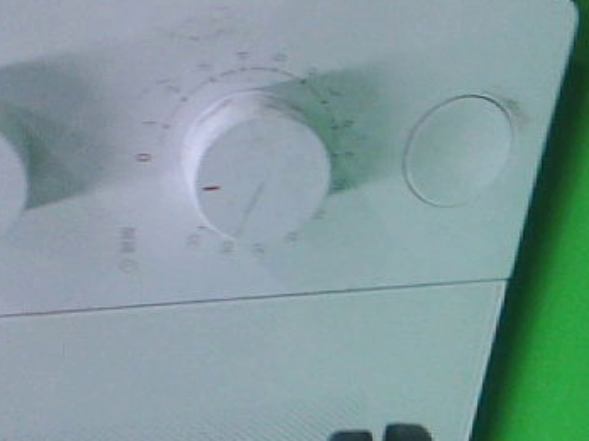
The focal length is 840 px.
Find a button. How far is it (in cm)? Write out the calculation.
Pixel: (459, 151)
Opposite edges: (415, 193), (501, 107)
Apparent size = √((501 − 415)² + (193 − 107)²) = 122 px
Real size ≈ 3.5 cm
Depth = focal length × real size ÷ apparent size = 840 × 3.5 ÷ 122 = 24.1 cm
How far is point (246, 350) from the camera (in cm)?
26.0
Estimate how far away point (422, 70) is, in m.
0.229
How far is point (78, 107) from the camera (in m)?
0.207
